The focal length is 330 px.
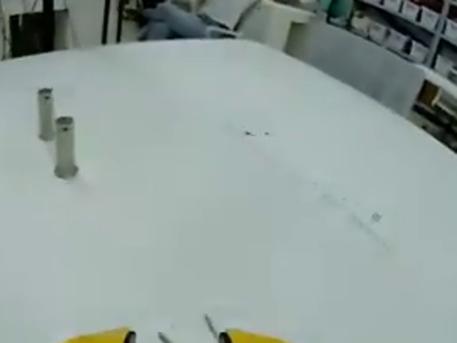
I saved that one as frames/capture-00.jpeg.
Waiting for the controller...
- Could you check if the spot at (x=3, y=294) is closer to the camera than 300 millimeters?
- Yep.
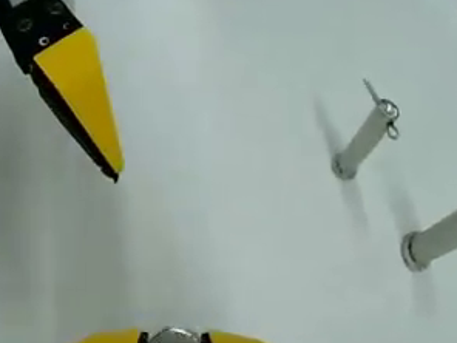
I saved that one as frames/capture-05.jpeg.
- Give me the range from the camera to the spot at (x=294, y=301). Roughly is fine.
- Approximately 163 millimeters.
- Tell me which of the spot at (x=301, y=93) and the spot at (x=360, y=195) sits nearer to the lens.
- The spot at (x=360, y=195).
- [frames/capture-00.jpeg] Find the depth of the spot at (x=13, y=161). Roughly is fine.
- Approximately 311 millimeters.
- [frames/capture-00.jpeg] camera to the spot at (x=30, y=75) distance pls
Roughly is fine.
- Approximately 514 millimeters.
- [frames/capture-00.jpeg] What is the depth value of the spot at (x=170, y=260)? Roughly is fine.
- Approximately 265 millimeters.
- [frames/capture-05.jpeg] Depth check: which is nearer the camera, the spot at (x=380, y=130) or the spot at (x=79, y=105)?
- The spot at (x=79, y=105).
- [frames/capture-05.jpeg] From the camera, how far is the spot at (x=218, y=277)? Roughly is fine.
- Approximately 165 millimeters.
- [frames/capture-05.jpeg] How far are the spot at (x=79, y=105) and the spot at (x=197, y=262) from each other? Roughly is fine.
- Approximately 107 millimeters.
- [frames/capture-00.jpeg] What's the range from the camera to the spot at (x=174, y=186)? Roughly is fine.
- Approximately 348 millimeters.
